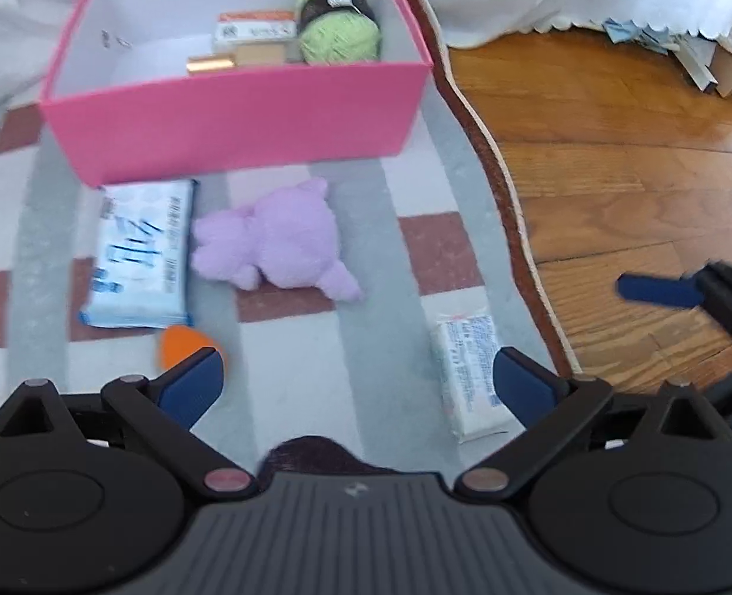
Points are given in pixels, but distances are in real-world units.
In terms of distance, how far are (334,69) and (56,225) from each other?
0.26 m

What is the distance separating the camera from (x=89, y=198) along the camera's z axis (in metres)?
0.32

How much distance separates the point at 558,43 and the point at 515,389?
23.52 inches

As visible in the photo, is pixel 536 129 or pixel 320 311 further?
pixel 536 129

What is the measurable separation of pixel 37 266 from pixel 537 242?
0.43 m

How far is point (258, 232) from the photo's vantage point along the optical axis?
0.950 ft

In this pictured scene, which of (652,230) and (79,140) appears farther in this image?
(652,230)

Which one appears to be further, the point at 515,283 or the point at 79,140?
the point at 515,283

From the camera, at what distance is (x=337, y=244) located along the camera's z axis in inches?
11.98

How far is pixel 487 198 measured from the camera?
1.228 feet

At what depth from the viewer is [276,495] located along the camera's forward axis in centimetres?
5.8

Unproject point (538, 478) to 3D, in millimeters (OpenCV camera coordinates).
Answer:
(28, 30, 63)

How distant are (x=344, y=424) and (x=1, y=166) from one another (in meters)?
0.41

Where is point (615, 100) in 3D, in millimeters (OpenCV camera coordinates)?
(346, -259, 486)

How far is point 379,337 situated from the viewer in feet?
1.03

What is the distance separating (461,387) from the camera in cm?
28.3

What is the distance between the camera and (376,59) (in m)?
0.37
